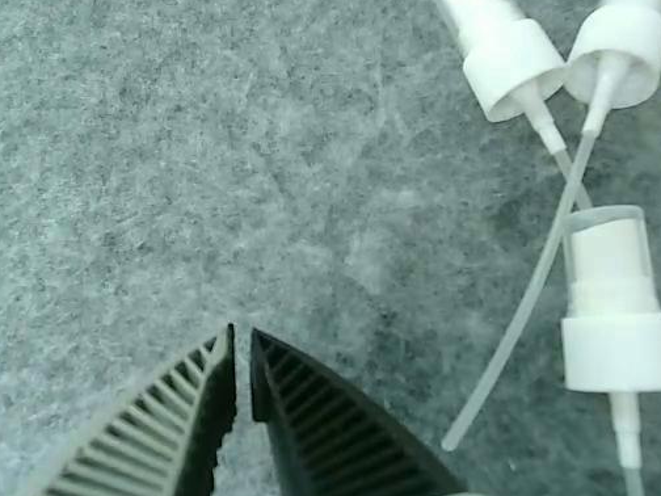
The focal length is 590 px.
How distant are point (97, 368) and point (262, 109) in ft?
0.296

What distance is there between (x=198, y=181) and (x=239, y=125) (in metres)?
0.022

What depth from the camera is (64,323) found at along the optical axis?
0.165 m

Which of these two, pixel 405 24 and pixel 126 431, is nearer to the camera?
pixel 126 431

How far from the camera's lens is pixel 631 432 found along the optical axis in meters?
0.146

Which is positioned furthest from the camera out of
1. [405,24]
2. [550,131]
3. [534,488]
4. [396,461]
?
[405,24]

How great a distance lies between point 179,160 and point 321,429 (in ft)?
0.358

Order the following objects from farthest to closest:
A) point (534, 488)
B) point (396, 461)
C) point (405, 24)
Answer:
point (405, 24)
point (534, 488)
point (396, 461)

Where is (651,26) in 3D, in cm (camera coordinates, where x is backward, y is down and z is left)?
(-15.9, -5.7, -8.3)

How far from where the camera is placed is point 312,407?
10.3 centimetres

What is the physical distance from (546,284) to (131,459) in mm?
115

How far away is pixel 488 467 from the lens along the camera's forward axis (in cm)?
14.7

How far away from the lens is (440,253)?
0.538 feet

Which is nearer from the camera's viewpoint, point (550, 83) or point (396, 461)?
point (396, 461)

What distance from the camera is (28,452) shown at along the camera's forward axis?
153mm

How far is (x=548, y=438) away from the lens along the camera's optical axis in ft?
0.487

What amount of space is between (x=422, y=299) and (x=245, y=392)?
53mm

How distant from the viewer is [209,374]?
0.110 meters

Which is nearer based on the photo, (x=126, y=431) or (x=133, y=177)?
(x=126, y=431)

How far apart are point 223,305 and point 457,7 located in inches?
4.28

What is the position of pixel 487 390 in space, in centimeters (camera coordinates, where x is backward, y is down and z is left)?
(-15.2, 3.6, -4.0)

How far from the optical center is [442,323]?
158mm

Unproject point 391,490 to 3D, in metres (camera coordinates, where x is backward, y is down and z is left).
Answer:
(-0.083, 0.034, -0.009)
